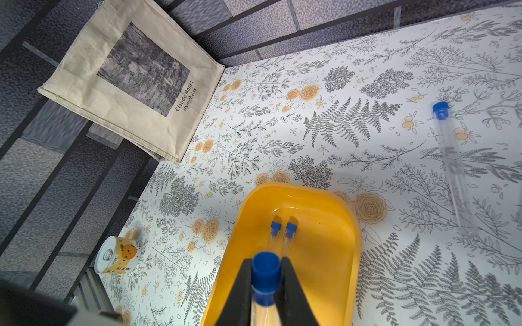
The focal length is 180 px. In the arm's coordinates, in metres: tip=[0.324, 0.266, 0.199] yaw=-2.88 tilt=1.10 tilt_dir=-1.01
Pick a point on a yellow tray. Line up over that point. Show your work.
Yellow tray: pixel (324, 268)
Going straight down, the gripper lands at: (337, 280)
Offset right in the picture: about -0.014 m
Offset up in the picture: about 0.013 m
Picture right, in the arm's axes = (cos(yaw), sin(yaw)) = (cos(-2.88), sin(-2.88)) = (-0.966, -0.259)
Picture up, in the arm's axes = (-sin(yaw), cos(yaw)) = (0.259, -0.966)
Move = offset right * picture right + offset up * picture up = -0.014 * (-0.966, -0.259) + 0.013 * (0.259, -0.966) = (0.017, -0.009) m
Target = tip + move = (0.324, 0.266) + (0.017, -0.009) = (0.341, 0.257) m
Length of the move = sqrt(0.017^2 + (-0.009)^2) = 0.019 m
Lined up already (within 0.02 m)? 0.019 < 0.02, so yes
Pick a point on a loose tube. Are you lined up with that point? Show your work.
Loose tube: pixel (452, 157)
Going straight down, the gripper lands at: (337, 280)
Offset right in the picture: about 0.161 m
Offset up in the picture: about 0.122 m
Picture right, in the arm's axes = (cos(yaw), sin(yaw)) = (cos(-2.88), sin(-2.88)) = (-0.966, -0.259)
Picture up, in the arm's axes = (-sin(yaw), cos(yaw)) = (0.259, -0.966)
Move = offset right * picture right + offset up * picture up = 0.161 * (-0.966, -0.259) + 0.122 * (0.259, -0.966) = (-0.124, -0.160) m
Target = tip + move = (0.324, 0.266) + (-0.124, -0.160) = (0.200, 0.106) m
Length of the move = sqrt((-0.124)^2 + (-0.160)^2) = 0.202 m
Lined up (within 0.02 m)? 0.202 >= 0.02, so no
